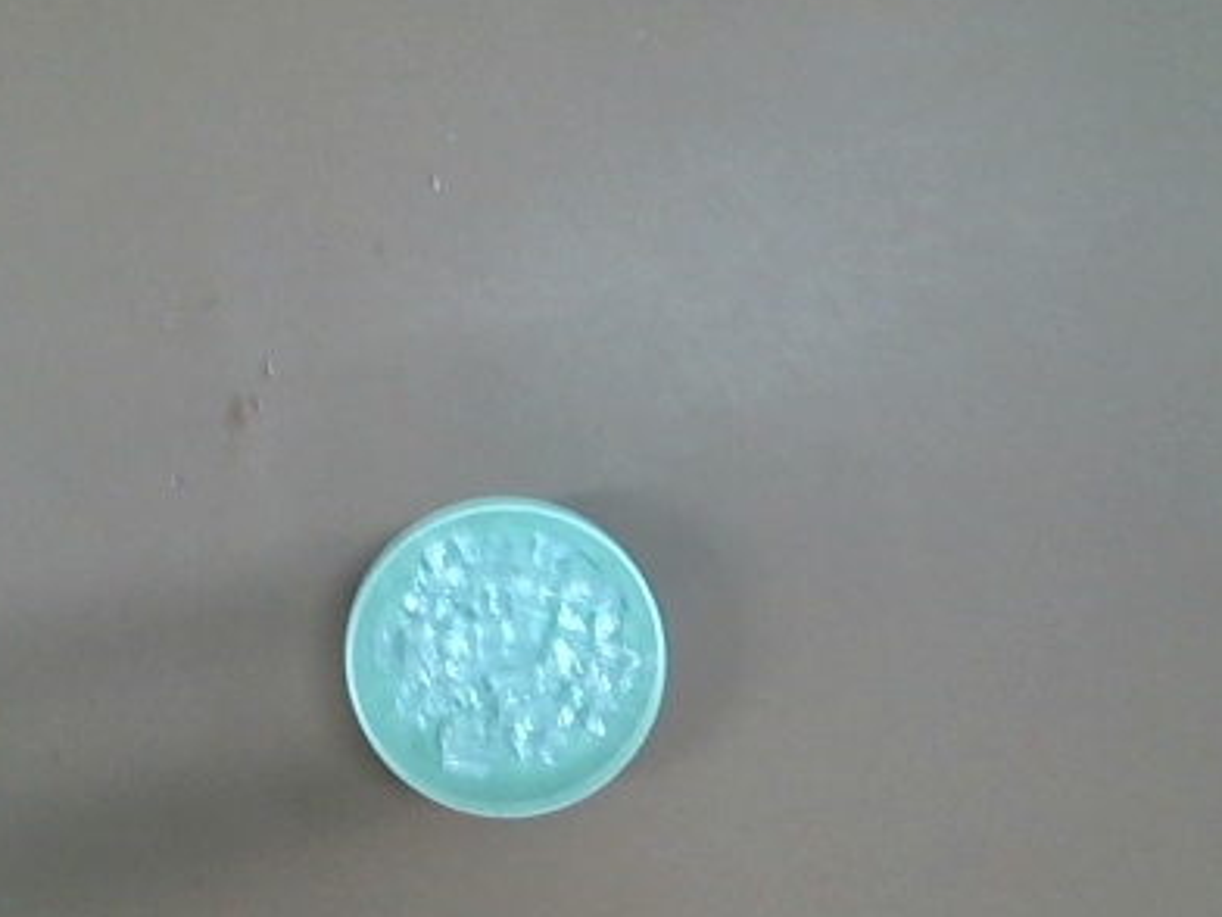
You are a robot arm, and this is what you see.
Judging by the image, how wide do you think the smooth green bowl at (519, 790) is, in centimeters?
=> 13.6 cm
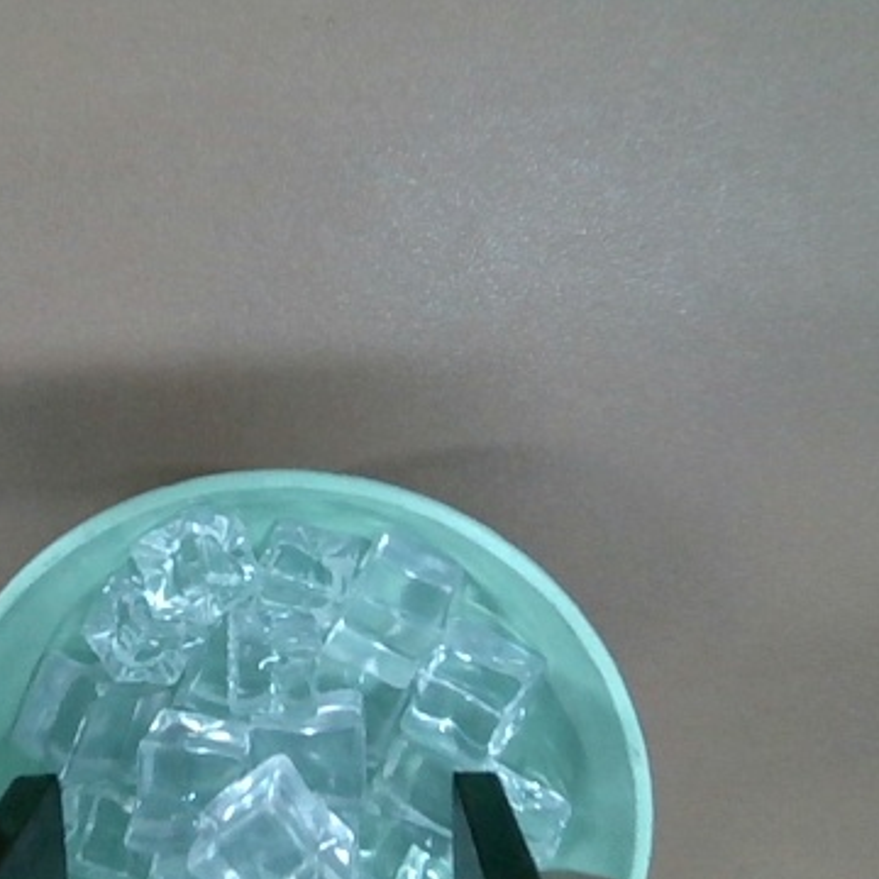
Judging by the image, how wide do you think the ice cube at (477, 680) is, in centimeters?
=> 2.3 cm
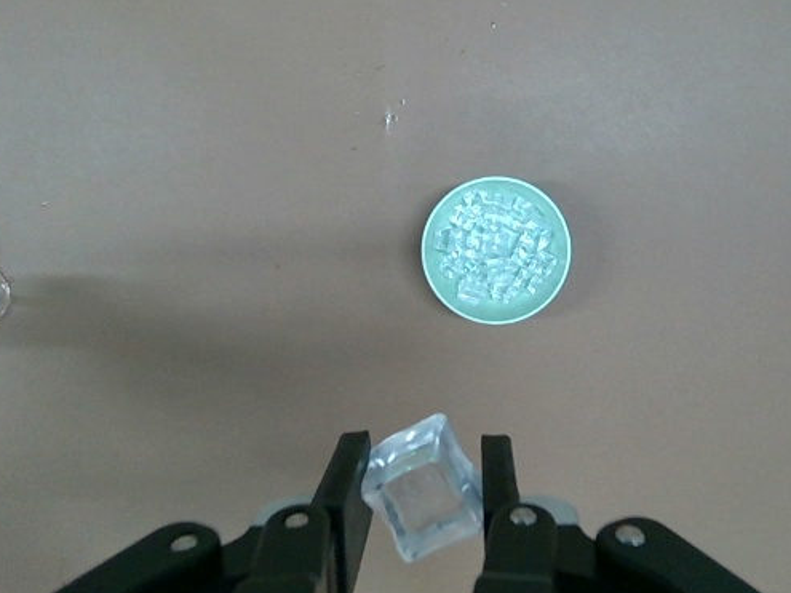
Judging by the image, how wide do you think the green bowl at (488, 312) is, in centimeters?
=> 13.6 cm
